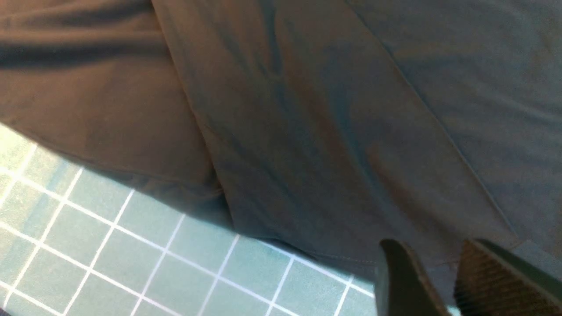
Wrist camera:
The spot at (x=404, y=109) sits 13.5in from the camera.
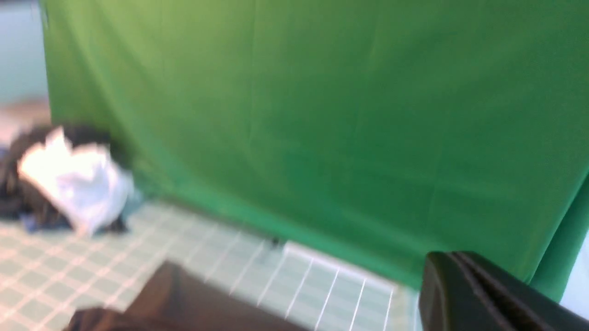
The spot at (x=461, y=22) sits 22.1in from the camera.
